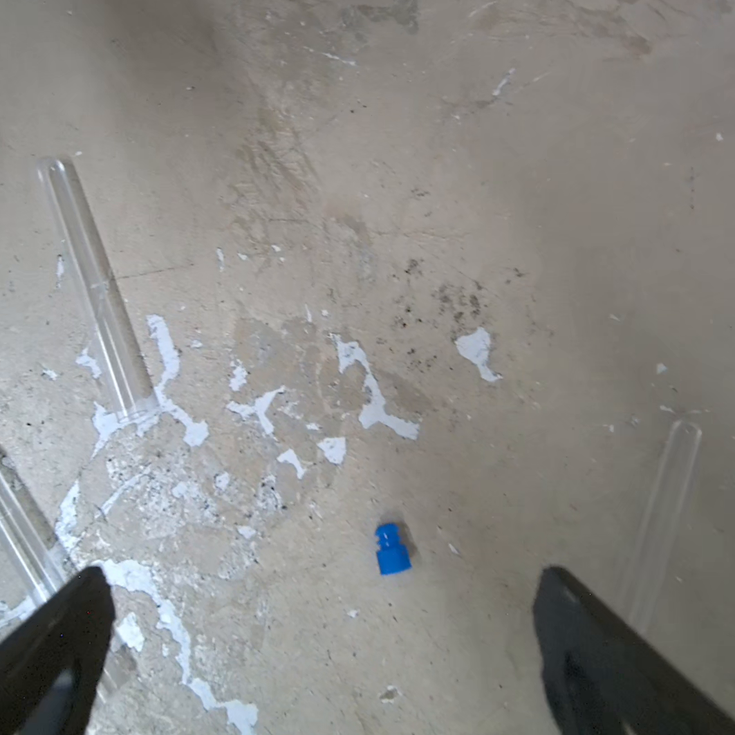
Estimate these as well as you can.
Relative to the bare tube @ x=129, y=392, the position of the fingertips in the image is lower.
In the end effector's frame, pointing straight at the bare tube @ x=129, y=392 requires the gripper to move down.
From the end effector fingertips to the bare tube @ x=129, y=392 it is 18.6 centimetres.
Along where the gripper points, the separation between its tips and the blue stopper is 9.4 centimetres.
